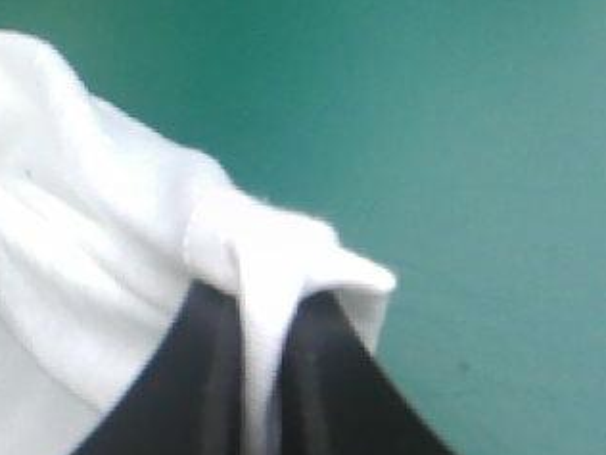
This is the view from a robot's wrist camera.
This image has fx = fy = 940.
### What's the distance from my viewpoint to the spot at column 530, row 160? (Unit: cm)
Approx. 36.6 cm

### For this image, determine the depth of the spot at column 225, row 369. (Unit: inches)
Approx. 3.8 in

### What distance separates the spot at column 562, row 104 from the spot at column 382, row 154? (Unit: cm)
Approx. 7.2 cm

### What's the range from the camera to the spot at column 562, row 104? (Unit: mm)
Approx. 372 mm

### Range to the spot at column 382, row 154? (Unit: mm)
Approx. 377 mm

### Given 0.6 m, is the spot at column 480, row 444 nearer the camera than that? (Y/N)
Y

